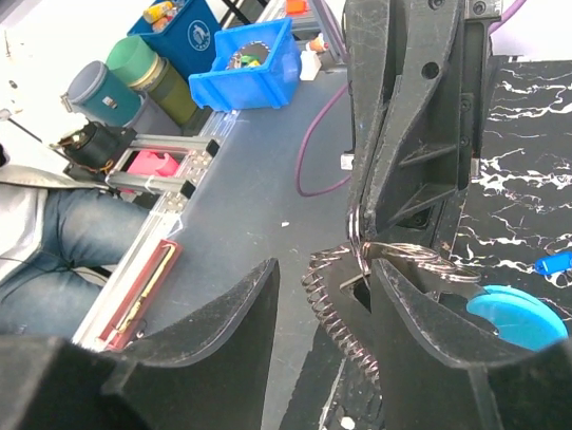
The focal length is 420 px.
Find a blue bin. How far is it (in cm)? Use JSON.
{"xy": [268, 85], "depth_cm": 83.1}
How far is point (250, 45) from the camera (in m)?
0.930
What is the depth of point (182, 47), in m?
2.209
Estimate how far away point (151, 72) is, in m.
2.122
